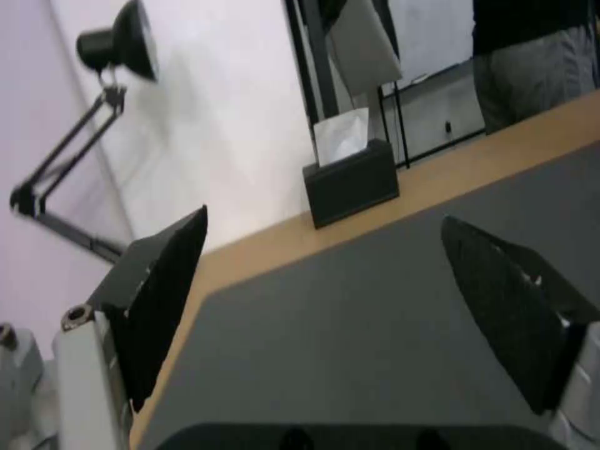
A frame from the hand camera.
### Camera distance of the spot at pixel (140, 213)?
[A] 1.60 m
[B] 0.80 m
B

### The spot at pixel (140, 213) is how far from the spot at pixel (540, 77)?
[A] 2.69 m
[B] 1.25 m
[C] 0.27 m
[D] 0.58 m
B

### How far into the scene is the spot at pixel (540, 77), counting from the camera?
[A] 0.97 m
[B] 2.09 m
A

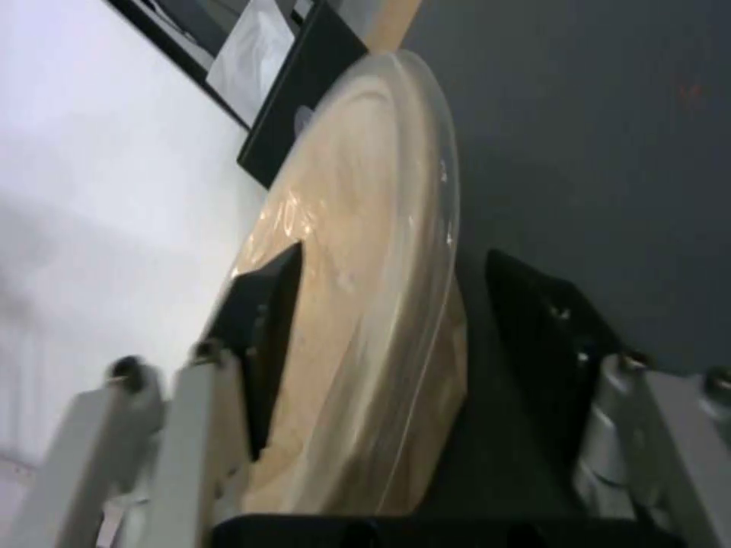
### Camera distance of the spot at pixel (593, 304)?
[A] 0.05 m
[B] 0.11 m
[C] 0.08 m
B

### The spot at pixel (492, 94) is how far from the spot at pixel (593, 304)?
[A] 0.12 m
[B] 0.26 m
A

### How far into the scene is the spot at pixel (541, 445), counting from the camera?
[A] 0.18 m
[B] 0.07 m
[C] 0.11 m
C

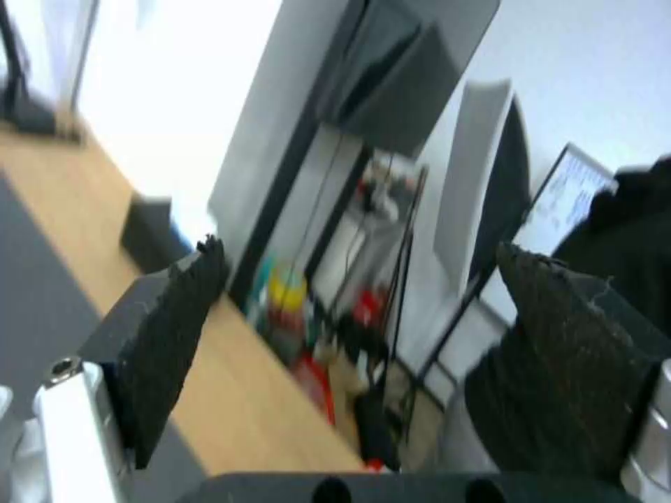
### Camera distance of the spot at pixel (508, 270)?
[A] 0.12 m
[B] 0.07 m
A

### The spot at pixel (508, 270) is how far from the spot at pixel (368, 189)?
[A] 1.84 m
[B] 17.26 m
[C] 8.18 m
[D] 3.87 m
A

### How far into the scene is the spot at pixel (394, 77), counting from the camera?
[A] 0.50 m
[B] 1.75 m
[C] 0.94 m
C

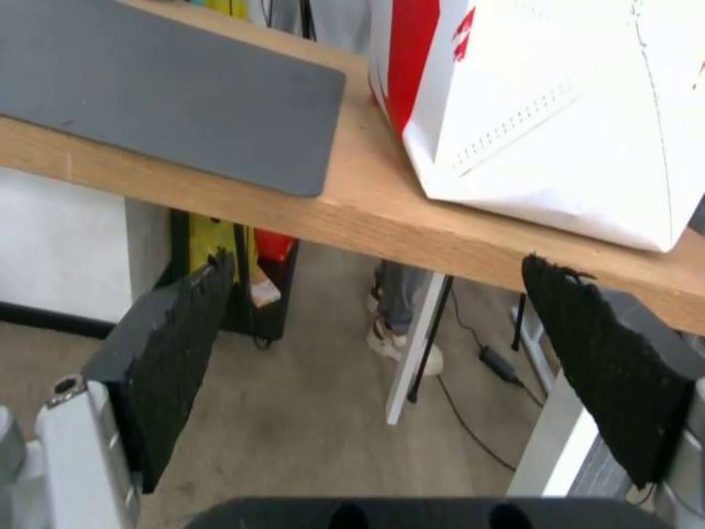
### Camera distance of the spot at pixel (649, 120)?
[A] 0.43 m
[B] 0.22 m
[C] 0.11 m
B

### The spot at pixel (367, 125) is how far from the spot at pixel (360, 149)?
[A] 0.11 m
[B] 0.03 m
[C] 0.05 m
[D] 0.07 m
D

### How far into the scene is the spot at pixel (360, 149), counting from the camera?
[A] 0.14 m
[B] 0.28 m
B

